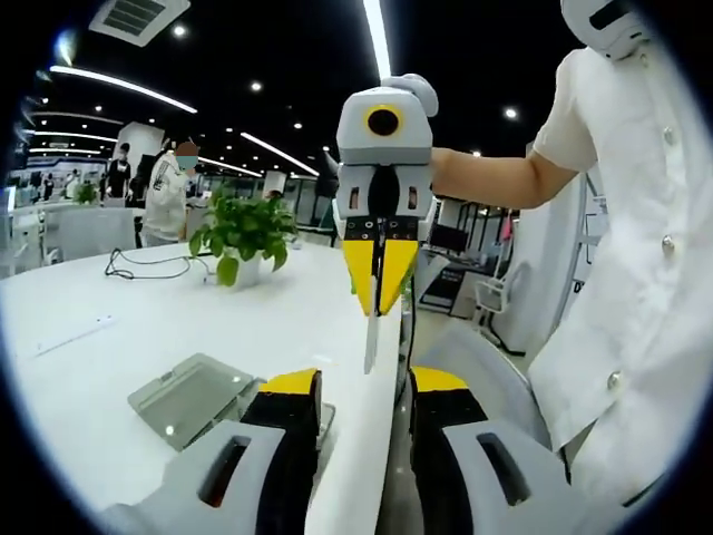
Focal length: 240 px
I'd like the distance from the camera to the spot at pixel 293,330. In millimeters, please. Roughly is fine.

498

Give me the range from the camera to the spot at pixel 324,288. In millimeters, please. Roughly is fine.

850

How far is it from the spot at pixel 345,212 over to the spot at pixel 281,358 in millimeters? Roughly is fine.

332

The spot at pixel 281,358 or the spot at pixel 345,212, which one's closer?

spot at pixel 345,212

